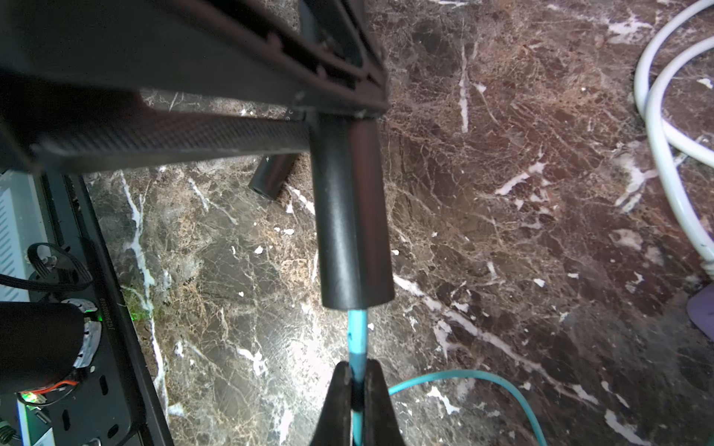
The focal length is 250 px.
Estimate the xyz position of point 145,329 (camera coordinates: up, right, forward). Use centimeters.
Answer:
(-8.3, -18.4, 22.1)

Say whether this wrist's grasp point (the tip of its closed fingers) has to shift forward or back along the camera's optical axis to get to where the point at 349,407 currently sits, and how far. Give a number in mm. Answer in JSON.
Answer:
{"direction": "back", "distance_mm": 24}

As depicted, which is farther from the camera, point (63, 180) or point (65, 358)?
point (63, 180)

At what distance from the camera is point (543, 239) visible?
0.169 metres

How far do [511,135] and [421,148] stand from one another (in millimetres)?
67

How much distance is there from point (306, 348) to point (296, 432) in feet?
0.165

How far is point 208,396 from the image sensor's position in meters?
0.193

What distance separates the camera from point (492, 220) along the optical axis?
180mm

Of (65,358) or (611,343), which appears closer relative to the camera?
(611,343)

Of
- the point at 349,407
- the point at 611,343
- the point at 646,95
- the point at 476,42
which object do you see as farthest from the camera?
the point at 476,42

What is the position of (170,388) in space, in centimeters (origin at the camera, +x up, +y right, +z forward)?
(-12.0, -14.8, 20.1)

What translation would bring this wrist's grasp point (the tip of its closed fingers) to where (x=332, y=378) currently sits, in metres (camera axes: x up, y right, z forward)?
(0.005, -0.008, -0.014)

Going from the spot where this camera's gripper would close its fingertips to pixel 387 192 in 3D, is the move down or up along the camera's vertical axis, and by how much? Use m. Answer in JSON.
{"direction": "up", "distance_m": 0.079}

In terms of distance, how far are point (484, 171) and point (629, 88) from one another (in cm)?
11.7

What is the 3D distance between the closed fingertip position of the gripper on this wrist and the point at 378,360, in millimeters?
85

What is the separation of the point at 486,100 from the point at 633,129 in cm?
9.8

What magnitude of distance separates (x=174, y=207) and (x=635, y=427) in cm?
37.3

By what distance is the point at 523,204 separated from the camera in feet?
0.584

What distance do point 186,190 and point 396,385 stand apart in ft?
0.837

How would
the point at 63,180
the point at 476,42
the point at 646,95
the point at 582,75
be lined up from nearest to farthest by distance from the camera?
the point at 646,95 → the point at 582,75 → the point at 476,42 → the point at 63,180

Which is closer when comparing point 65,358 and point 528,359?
point 528,359

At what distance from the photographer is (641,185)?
0.165 metres

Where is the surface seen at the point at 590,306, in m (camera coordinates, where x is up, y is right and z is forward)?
(-0.044, 0.146, 0.154)

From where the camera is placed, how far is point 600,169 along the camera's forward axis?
0.172 m

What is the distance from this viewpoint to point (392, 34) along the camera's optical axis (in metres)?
0.248

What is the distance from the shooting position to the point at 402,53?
239 millimetres

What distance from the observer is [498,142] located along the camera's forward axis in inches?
7.64
